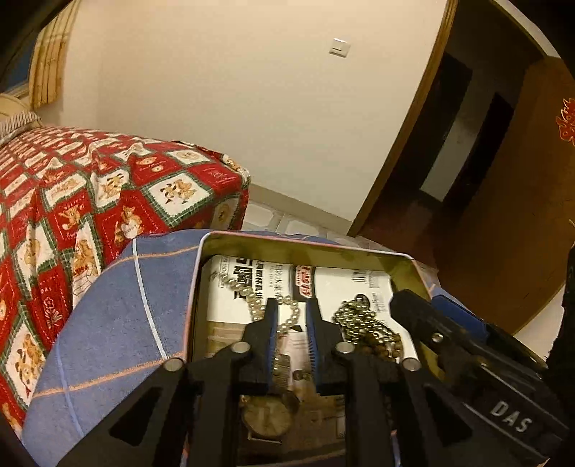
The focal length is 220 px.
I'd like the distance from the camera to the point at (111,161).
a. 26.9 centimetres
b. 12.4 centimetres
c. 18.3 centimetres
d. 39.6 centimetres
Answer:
a
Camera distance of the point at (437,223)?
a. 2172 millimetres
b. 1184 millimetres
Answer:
a
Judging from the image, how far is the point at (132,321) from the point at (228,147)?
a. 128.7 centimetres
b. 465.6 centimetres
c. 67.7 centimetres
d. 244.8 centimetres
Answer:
a
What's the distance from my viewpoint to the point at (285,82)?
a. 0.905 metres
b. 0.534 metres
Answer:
a
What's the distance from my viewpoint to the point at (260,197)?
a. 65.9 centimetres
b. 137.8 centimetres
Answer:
b
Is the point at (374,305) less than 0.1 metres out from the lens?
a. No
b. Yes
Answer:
a
